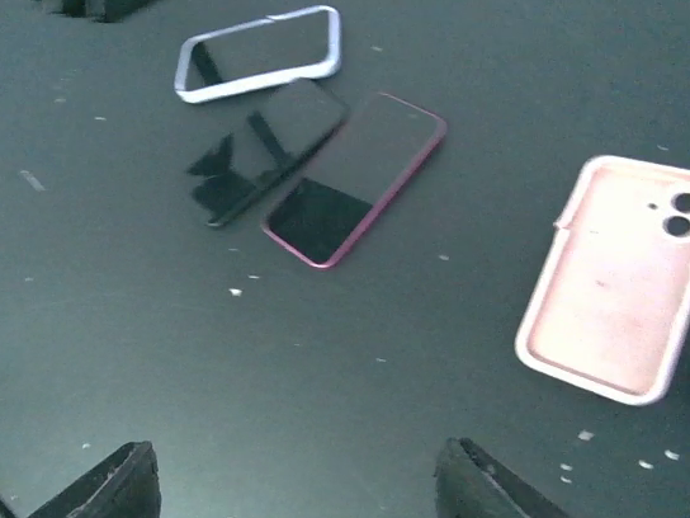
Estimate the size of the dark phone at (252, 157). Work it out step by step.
Real span: about 14.1 cm
Endpoints: (199, 202), (329, 94)
Span in the image = sqrt((329 - 199)^2 + (202 - 94)^2) = 169 px
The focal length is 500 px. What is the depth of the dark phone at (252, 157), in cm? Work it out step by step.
Distance = focal length * real span / span in the image = 500 * 14.1 / 169 = 41.7 cm
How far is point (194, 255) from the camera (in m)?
0.41
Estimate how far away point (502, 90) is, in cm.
37.2
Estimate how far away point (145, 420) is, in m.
0.37
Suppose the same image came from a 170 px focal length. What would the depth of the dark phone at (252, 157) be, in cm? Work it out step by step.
Distance = focal length * real span / span in the image = 170 * 14.1 / 169 = 14.2 cm
